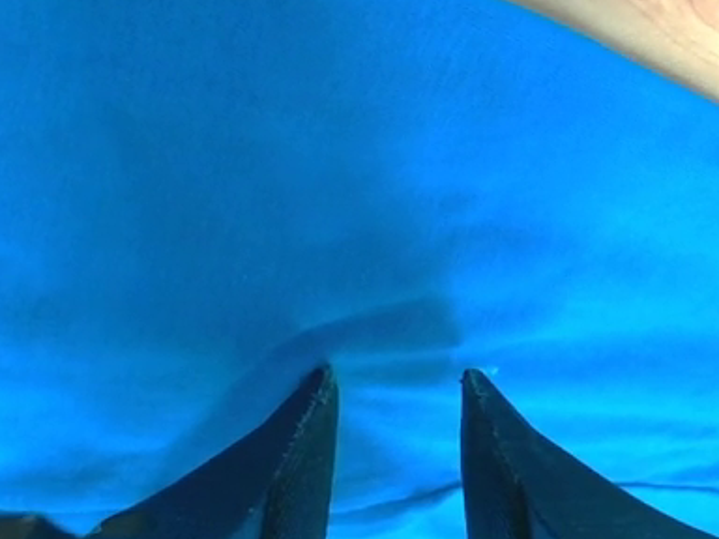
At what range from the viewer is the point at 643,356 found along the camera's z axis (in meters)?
0.17

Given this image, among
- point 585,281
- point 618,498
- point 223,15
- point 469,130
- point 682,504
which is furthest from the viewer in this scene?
point 682,504

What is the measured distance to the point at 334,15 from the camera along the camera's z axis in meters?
0.11

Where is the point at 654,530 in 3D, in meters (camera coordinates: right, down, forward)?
(0.029, 0.026, 0.069)

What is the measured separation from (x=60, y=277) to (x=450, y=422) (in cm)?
9.0

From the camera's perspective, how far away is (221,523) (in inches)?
2.86

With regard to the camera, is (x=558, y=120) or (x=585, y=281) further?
(x=585, y=281)

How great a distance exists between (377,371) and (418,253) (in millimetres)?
29

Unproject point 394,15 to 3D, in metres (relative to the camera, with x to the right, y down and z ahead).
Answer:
(0.005, -0.038, 0.111)

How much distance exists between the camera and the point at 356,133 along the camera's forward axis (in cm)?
12.1

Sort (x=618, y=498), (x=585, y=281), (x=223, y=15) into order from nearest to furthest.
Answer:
(x=618, y=498)
(x=223, y=15)
(x=585, y=281)

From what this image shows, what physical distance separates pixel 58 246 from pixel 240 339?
37 millimetres

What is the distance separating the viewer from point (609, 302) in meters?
0.16

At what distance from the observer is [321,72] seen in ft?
0.37

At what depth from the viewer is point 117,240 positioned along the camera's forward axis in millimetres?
122

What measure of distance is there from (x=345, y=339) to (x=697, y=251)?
80mm

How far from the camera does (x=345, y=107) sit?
4.65 inches

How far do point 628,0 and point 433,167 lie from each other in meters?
0.04

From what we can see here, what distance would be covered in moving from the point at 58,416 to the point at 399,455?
0.245 feet

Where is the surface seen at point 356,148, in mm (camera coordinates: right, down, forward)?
(0, -20, 123)

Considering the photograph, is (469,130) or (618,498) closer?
(618,498)

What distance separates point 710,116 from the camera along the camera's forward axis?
0.14m

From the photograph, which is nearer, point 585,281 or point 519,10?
point 519,10
